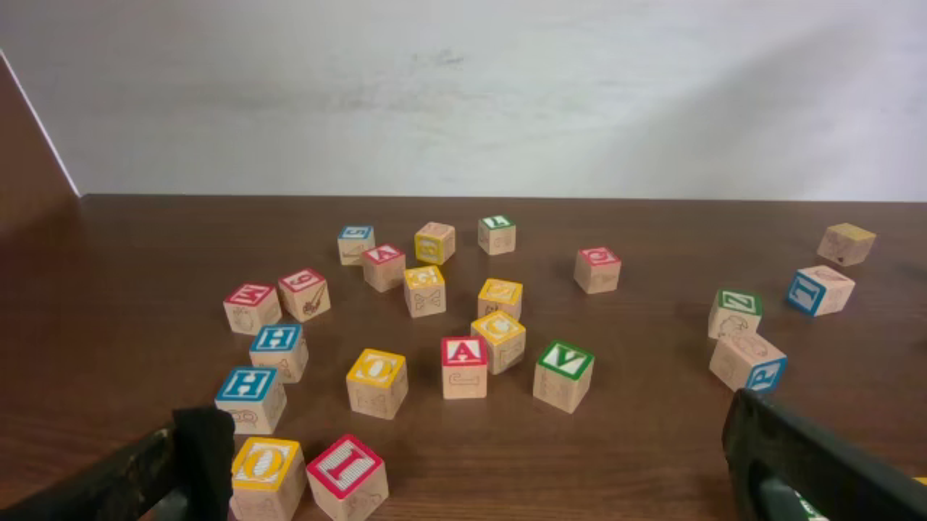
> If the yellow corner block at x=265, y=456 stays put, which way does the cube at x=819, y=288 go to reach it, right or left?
left
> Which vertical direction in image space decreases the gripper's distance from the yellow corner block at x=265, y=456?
down
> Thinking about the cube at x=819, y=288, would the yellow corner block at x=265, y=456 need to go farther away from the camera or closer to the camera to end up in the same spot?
farther
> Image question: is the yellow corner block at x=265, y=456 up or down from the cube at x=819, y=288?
down
